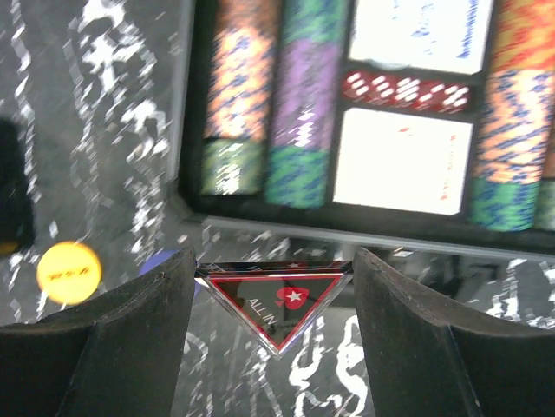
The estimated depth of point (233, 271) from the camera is 146 millimeters.
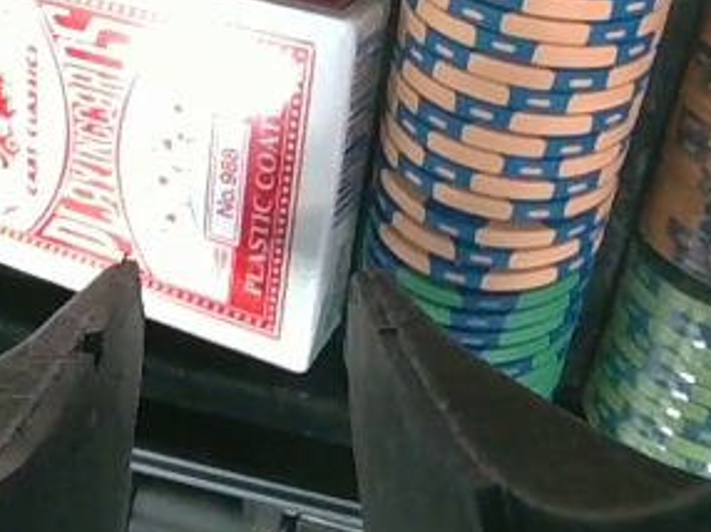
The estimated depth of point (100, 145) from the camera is 174 millimeters.
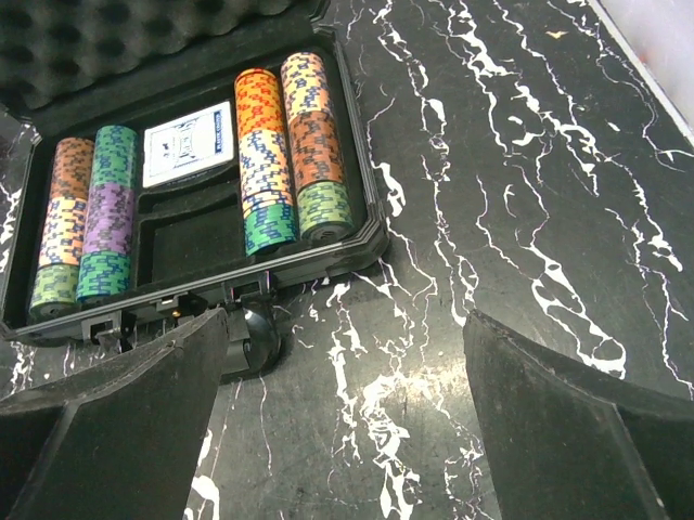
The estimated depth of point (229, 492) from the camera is 290 millimeters.
